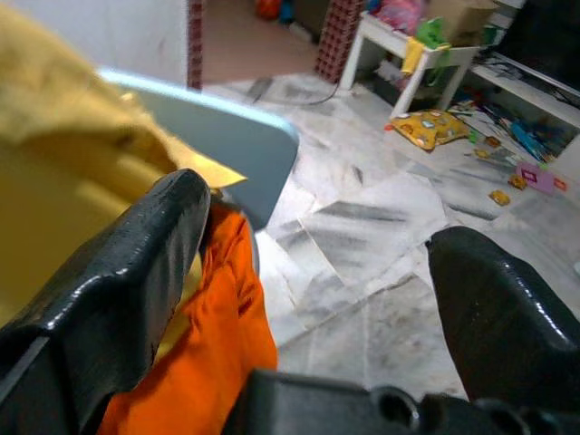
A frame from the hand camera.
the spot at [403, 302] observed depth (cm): 105
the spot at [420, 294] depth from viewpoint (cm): 108
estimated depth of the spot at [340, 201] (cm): 129
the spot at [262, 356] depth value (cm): 28
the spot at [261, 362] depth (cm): 28
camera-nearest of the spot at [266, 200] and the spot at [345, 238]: spot at [266, 200]
